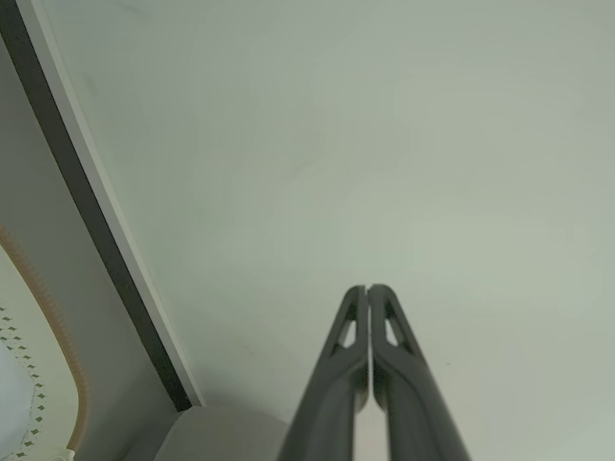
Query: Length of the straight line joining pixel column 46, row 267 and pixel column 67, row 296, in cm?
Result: They're about 6 centimeters apart.
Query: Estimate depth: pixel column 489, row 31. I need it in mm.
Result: It's about 455 millimeters away.
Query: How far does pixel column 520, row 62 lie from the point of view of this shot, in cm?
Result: Depth: 46 centimeters.
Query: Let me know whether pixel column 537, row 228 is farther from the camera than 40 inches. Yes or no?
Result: no
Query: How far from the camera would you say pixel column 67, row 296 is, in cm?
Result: 63 centimeters, roughly.
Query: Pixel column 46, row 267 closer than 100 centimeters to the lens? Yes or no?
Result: yes
